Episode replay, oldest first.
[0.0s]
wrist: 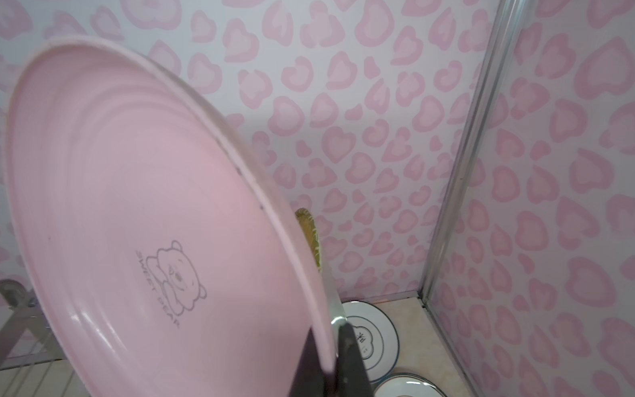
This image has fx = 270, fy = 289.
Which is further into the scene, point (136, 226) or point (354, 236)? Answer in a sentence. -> Comparing point (136, 226) with point (354, 236), the object at greater depth is point (354, 236).
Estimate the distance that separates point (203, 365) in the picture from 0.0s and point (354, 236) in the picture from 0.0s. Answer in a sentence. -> Point (354, 236) in the picture from 0.0s lies at a distance from point (203, 365) in the picture from 0.0s of about 56.9 centimetres.
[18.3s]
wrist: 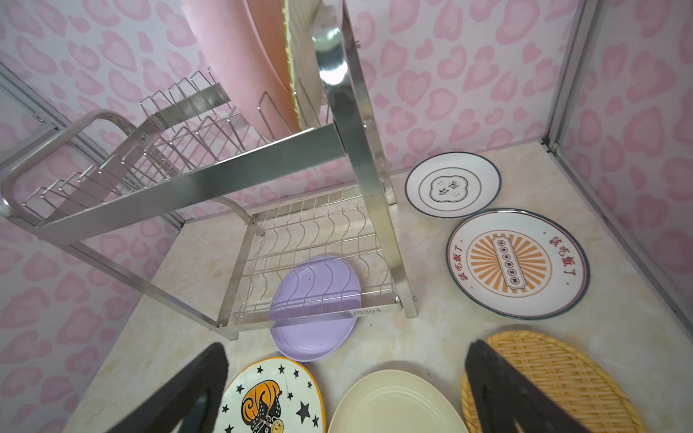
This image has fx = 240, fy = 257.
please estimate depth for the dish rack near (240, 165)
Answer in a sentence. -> In camera coordinates, the dish rack near (240, 165) has a depth of 20.4 centimetres.
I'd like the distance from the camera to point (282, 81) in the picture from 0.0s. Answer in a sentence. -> The distance between the camera and point (282, 81) in the picture from 0.0s comes out to 48.9 centimetres.
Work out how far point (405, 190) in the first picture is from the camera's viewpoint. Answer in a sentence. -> The distance between the camera and point (405, 190) in the first picture comes out to 64.8 centimetres.
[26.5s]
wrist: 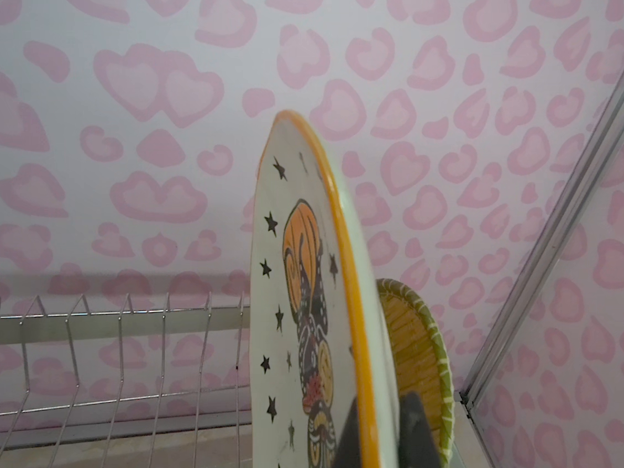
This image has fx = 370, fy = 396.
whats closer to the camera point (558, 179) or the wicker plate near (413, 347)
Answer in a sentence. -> Of the two, point (558, 179) and the wicker plate near (413, 347), the one nearest the camera is the wicker plate near (413, 347).
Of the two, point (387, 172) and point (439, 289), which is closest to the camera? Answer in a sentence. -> Looking at point (387, 172) and point (439, 289), the camera sits closer to point (387, 172).
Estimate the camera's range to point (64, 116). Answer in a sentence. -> From the look of it, point (64, 116) is 43.9 centimetres from the camera.
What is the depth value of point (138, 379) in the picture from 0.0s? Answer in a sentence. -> The distance between the camera and point (138, 379) in the picture from 0.0s comes out to 16.6 centimetres.
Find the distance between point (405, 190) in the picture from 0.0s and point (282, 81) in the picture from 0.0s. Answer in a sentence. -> The actual distance between point (405, 190) in the picture from 0.0s and point (282, 81) in the picture from 0.0s is close to 36.9 centimetres.
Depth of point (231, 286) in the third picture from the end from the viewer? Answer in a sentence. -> The range from the camera to point (231, 286) in the third picture from the end is 12.2 centimetres.
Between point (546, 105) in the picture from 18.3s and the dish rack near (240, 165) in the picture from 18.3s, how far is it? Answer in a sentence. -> The distance of the dish rack near (240, 165) in the picture from 18.3s from point (546, 105) in the picture from 18.3s is about 66.8 centimetres.
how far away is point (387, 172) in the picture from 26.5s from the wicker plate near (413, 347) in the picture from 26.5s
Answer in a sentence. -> The distance of the wicker plate near (413, 347) in the picture from 26.5s from point (387, 172) in the picture from 26.5s is about 29.5 centimetres.
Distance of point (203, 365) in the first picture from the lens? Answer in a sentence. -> The distance between the lens and point (203, 365) in the first picture is 14.9 centimetres.
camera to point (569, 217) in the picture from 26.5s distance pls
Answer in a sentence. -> Relative to the camera, point (569, 217) in the picture from 26.5s sits at a depth of 54.0 centimetres.
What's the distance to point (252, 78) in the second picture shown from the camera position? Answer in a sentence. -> Point (252, 78) in the second picture shown appears at a camera distance of 18.3 centimetres.
